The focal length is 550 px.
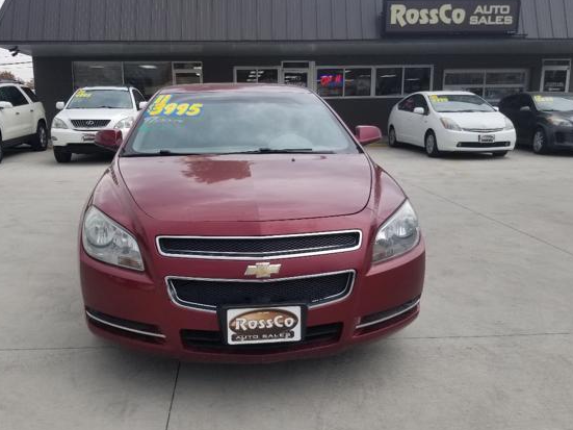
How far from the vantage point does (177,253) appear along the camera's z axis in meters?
2.53

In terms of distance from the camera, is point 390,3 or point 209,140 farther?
point 390,3

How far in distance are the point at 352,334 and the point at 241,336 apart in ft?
1.79

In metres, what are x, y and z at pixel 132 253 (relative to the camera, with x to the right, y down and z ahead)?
(-0.74, 0.18, 2.62)

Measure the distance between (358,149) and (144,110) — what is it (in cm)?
169

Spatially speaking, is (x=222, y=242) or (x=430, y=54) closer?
(x=222, y=242)

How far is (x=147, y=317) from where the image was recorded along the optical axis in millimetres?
2572

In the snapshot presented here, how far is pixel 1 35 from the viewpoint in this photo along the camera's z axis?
1438cm

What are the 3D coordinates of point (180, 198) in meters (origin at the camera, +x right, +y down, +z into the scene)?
(-0.54, -0.08, 2.81)

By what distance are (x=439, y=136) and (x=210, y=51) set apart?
26.1 feet

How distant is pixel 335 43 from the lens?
15605 mm

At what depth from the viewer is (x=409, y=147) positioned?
50.1 ft

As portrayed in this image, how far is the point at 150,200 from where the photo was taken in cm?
280

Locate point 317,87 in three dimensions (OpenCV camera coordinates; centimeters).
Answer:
(103, -422, 1838)

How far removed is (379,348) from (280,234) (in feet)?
3.80

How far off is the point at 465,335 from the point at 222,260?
1.80 metres

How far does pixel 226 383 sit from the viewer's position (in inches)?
113

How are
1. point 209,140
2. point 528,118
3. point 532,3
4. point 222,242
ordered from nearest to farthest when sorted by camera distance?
point 222,242
point 209,140
point 528,118
point 532,3

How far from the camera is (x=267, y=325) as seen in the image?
250 centimetres

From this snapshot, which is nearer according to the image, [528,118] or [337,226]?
[337,226]

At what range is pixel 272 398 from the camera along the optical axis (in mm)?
2737

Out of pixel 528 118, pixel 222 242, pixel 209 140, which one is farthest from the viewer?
pixel 528 118

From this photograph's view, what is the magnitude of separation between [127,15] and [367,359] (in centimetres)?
1427
